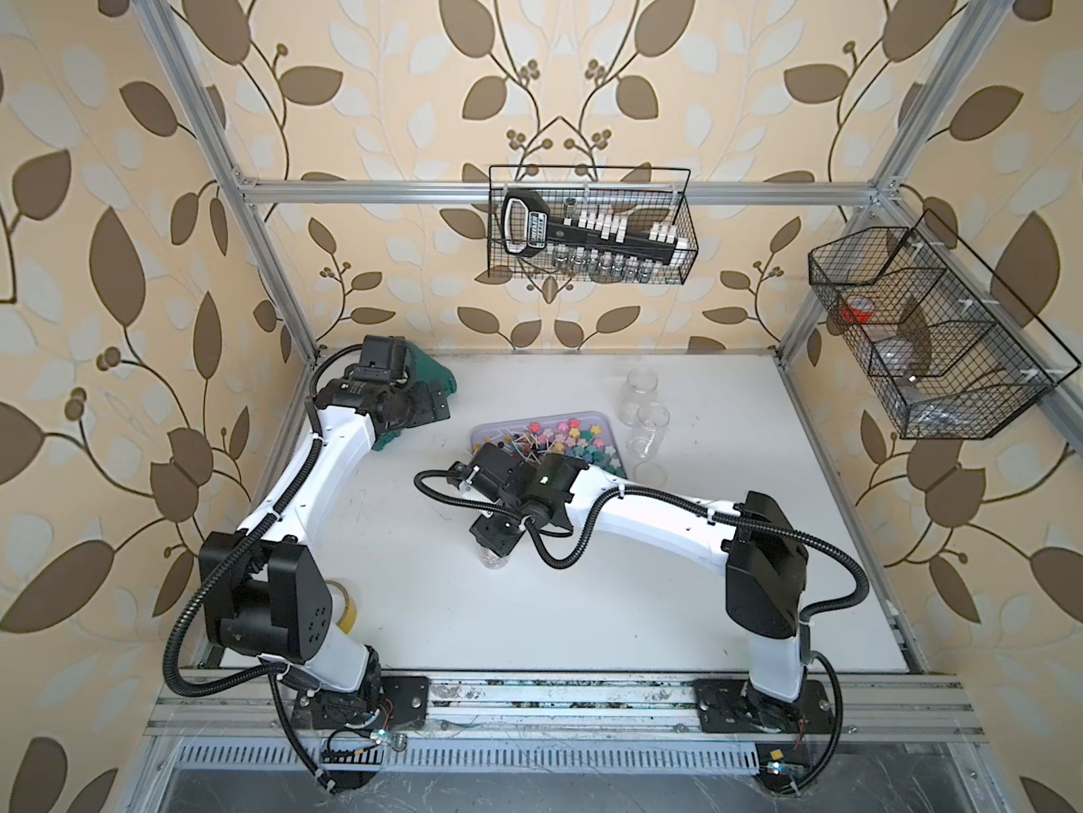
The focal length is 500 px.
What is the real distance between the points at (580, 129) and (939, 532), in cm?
90.4
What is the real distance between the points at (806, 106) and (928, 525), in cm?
73.1
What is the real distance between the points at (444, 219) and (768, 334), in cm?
82.4
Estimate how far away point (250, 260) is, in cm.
102.9
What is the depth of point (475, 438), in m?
1.059
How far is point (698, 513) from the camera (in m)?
0.498
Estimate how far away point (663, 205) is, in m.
0.935
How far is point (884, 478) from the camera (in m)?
0.940
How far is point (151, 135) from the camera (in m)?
0.750
